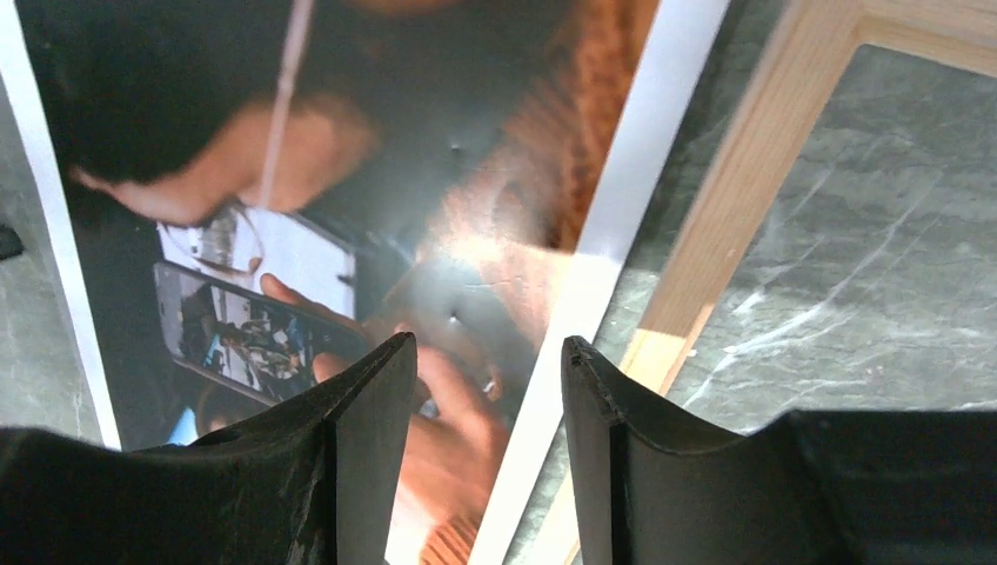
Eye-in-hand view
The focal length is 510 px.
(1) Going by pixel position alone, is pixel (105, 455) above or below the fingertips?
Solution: below
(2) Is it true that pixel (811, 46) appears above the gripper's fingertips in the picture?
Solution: yes
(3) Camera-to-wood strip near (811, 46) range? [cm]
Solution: 13.0 cm
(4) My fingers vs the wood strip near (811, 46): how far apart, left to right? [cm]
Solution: right by 8.4 cm
